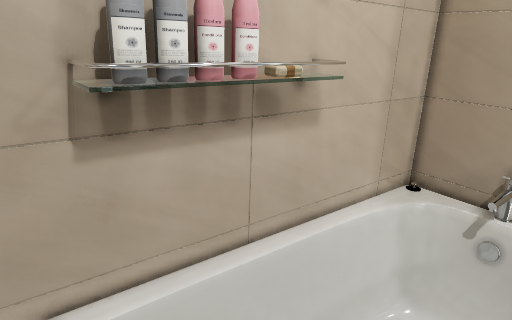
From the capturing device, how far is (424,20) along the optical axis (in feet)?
4.146

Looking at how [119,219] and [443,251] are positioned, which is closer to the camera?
[119,219]

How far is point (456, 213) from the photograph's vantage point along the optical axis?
4.211ft

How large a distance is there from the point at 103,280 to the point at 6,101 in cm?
40.5

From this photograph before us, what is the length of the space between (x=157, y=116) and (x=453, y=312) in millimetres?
1202

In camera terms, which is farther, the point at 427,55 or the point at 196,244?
the point at 427,55

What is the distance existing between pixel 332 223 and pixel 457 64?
0.722m

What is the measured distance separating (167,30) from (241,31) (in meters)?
0.158

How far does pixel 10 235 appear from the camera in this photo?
2.117 feet

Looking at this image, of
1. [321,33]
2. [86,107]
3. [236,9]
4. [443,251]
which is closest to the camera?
[86,107]

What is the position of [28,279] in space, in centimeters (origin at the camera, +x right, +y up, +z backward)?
(-42.4, -22.3, -68.4)

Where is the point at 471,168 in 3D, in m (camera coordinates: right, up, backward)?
(0.767, -0.030, -1.306)

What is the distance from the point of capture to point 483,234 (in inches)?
48.08

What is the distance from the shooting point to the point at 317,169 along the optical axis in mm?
1120

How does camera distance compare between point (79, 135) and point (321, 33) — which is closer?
point (79, 135)

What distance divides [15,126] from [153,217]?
12.75 inches

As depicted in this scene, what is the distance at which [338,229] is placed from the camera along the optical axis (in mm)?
1150

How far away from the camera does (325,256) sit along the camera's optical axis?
3.733 ft

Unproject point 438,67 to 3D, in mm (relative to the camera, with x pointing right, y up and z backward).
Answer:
(666, 337, -1339)

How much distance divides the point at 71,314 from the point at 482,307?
4.050 feet

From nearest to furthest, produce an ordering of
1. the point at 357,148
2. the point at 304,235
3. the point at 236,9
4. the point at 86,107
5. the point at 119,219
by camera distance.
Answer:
the point at 86,107, the point at 236,9, the point at 119,219, the point at 304,235, the point at 357,148

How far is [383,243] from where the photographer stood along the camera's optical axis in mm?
1305

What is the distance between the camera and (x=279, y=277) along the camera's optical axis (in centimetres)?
102.6
